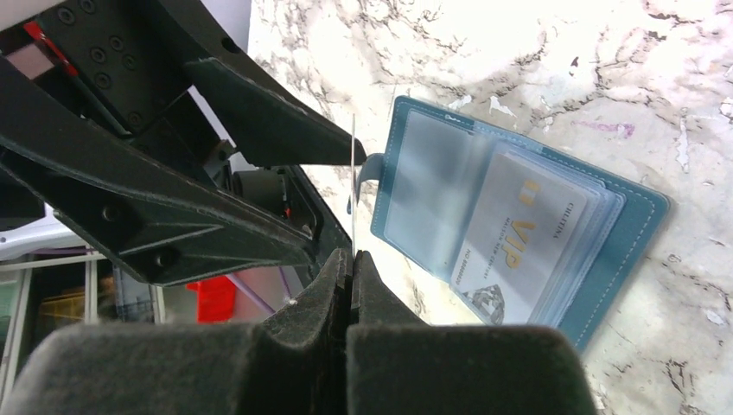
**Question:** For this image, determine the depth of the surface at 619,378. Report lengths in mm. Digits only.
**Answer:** 165

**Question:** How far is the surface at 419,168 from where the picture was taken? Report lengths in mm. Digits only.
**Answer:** 235

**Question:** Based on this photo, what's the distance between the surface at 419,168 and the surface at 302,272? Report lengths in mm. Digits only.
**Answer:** 280

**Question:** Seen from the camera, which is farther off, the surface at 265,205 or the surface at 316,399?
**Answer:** surface at 265,205

